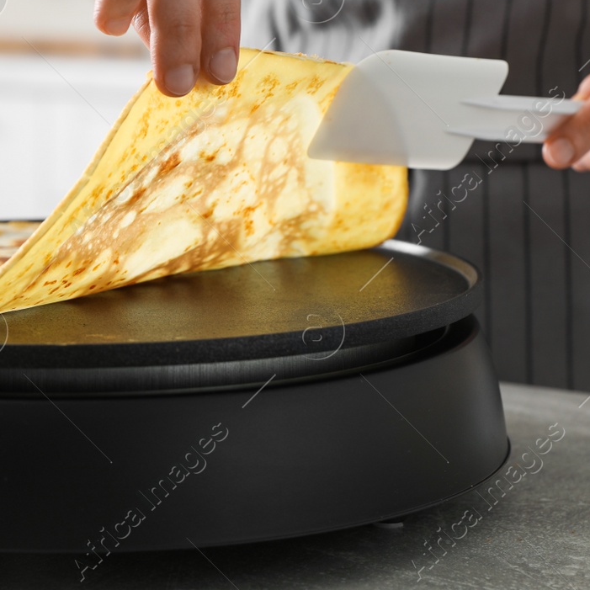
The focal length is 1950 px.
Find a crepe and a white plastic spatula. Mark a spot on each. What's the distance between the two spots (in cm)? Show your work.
Crepe: pixel (104, 221), depth ~ 69.3 cm
White plastic spatula: pixel (428, 112), depth ~ 73.6 cm
Difference in the image plane ~ 12.8 cm
Depth difference = 73.6 - 69.3 = 4.3 cm
Straight-line distance = sqrt(difference in the image plane**2 + depth difference**2) = sqrt(12.8**2 + 4.3**2) = 13.5 cm
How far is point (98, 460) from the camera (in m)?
0.603
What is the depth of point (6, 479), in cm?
60.2
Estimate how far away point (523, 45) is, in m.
0.946
